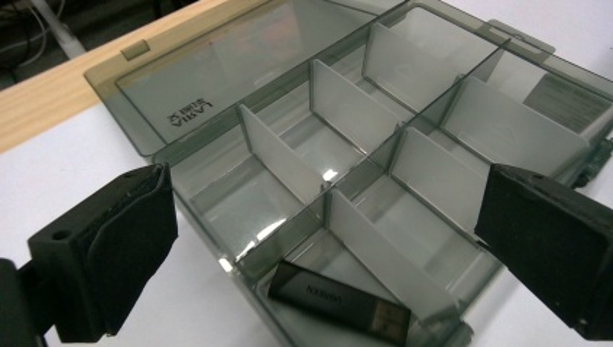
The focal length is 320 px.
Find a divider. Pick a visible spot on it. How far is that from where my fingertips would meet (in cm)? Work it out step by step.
Where the fingertips would meet: at (334, 179), depth ≈ 11.2 cm
Divider: at (383, 253), depth ≈ 12.3 cm
Ahead = object depth − fingertip depth = 12.3 − 11.2 = 1.1 cm
Right of the fingertips ≈ 2.1 cm
Down from the fingertips ≈ 3.0 cm
Distance = √(ahead² + right² + down²) = √(1.1² + 2.1² + 3.0²) = 3.8 cm
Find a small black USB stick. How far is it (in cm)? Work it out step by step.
Pixel: (340, 302)
Edge pixels: (272, 276), (408, 329)
Apparent size = √((408 − 272)² + (329 − 276)²) = 146 px
Real size ≈ 6.1 cm
Depth = focal length × real size / apparent size = 320 × 6.1 / 146 = 13.4 cm
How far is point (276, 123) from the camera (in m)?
0.201
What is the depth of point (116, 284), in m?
0.065
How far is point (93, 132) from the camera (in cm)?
20.3
